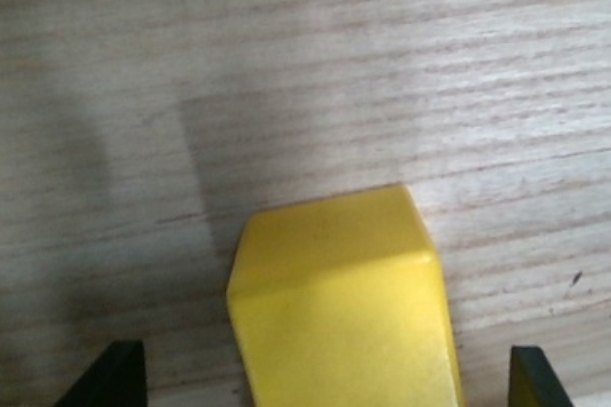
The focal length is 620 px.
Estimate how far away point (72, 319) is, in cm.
18.4
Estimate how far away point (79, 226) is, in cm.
17.7
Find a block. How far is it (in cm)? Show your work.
Location: (335, 289)
Edge pixels: (239, 345), (447, 303)
Span in the image = sqrt((447 - 239)^2 + (345 - 303)^2) = 212 px
Real span ≈ 4.7 cm
Depth = focal length * real span / span in the image = 620 * 4.7 / 212 = 13.7 cm
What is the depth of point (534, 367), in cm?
13.3
